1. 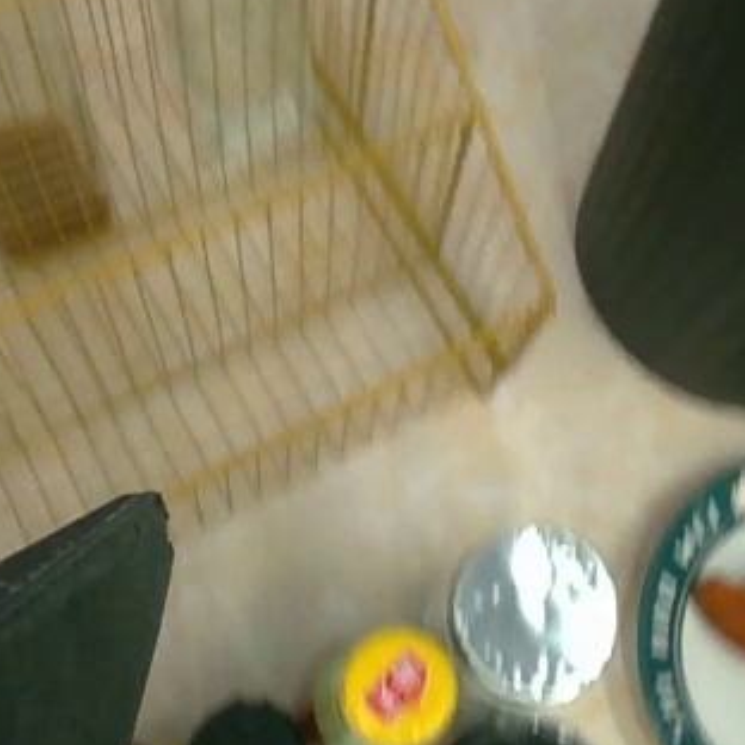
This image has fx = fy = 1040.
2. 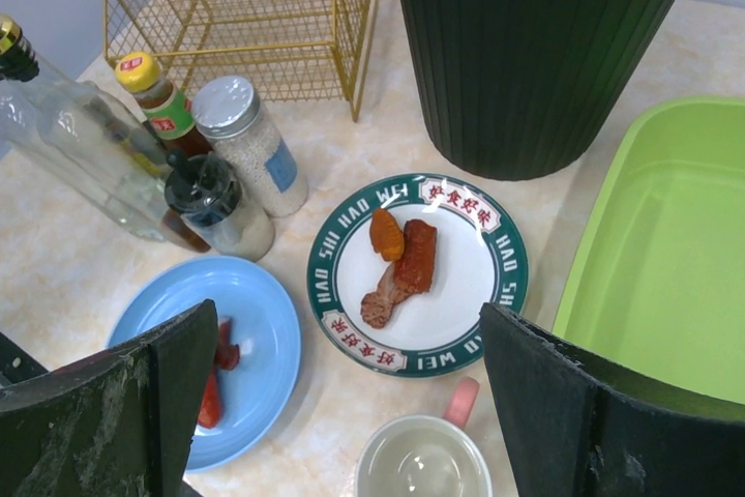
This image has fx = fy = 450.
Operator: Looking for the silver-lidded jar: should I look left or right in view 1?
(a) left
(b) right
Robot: b
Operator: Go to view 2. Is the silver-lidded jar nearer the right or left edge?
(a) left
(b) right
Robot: a
